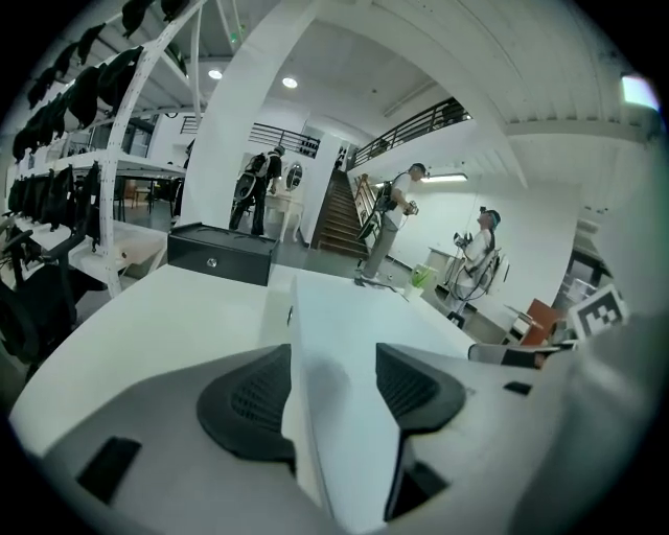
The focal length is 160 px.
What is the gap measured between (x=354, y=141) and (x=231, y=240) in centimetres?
706.4

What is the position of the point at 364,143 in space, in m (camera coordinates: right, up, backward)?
(1.205, 4.998, -5.336)

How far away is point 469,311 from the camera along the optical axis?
221.6cm

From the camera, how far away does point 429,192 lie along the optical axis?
3.440 m

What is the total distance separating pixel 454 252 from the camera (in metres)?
2.756

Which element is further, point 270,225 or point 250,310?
point 270,225

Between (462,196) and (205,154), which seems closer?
(205,154)

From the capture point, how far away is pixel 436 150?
2223mm

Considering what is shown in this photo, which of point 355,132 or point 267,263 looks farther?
point 355,132

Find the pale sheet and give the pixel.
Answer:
(331, 344)

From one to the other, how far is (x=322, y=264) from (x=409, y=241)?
2684mm

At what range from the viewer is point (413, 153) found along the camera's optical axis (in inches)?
105.38

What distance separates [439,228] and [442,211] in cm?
40.7

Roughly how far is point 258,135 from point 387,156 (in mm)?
4477

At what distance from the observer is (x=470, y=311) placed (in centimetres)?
223.0

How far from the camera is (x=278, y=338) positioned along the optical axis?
0.225 meters

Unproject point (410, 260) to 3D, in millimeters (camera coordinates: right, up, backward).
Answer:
(1939, 179, -3799)

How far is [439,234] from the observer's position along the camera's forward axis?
310.1 centimetres
